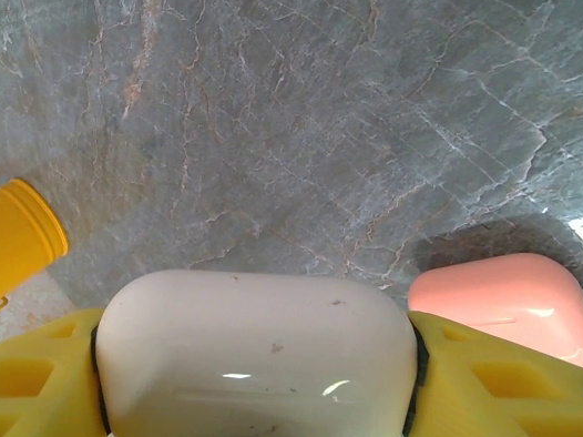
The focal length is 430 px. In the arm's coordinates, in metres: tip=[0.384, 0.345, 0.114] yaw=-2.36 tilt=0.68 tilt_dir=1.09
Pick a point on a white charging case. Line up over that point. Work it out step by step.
White charging case: at (253, 354)
Where the gripper would land: (424, 145)
Offset right in the image ~ 0.009 m, ignoring height (the point only appears left of the landing spot because of the viewpoint)
Offset up in the image ~ 0.021 m, ignoring height (the point only appears below the landing spot because of the viewpoint)
Image right, in the arm's axes = (cos(yaw), sin(yaw)) = (cos(-2.36), sin(-2.36)) = (-0.710, -0.704)
Image up, in the arm's axes = (-sin(yaw), cos(yaw)) = (0.704, -0.710)
Move = offset right * image right + offset up * image up = 0.009 * (-0.710, -0.704) + 0.021 * (0.704, -0.710) = (0.008, -0.021) m
Goal = tip + move = (0.384, 0.345) + (0.008, -0.021) = (0.392, 0.324) m
Distance to move = sqrt(0.008**2 + (-0.021)**2) = 0.022 m
Lined up to begin with (within 0.02 m)? 0.022 >= 0.02, so no
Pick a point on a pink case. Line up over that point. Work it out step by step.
Pink case: at (513, 302)
Where the gripper would land: (424, 145)
Offset right in the image ~ 0.045 m
Offset up in the image ~ -0.033 m
Image right, in the arm's axes = (cos(yaw), sin(yaw)) = (cos(-2.36), sin(-2.36)) = (-0.710, -0.704)
Image up, in the arm's axes = (-sin(yaw), cos(yaw)) = (0.704, -0.710)
Move = offset right * image right + offset up * image up = 0.045 * (-0.710, -0.704) + (-0.033) * (0.704, -0.710) = (-0.055, -0.008) m
Goal = tip + move = (0.384, 0.345) + (-0.055, -0.008) = (0.329, 0.337) m
Distance to move = sqrt((-0.055)**2 + (-0.008)**2) = 0.056 m
Lined up to begin with (within 0.02 m)? 0.056 >= 0.02, so no
